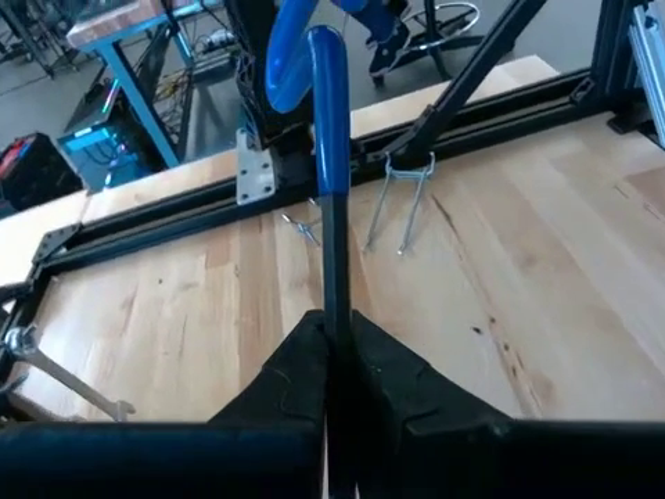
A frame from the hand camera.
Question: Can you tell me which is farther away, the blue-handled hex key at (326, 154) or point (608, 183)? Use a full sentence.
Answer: From the camera's viewpoint, the farther of the blue-handled hex key at (326, 154) and point (608, 183) is point (608, 183).

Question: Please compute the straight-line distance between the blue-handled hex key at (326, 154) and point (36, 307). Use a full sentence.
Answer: distance from the blue-handled hex key at (326, 154) to point (36, 307) is roughly 59.2 cm

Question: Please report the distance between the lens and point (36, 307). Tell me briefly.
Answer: The camera's distance to point (36, 307) comes out to 53.9 cm.

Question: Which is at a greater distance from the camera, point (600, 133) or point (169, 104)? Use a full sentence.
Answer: Depth comparison of point (600, 133) and point (169, 104): the farther is point (169, 104).

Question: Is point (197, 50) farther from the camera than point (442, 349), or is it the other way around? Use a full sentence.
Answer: Between point (442, 349) and point (197, 50), the one that lies farther from the camera is point (197, 50).

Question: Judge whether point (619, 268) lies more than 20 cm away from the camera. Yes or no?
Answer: yes

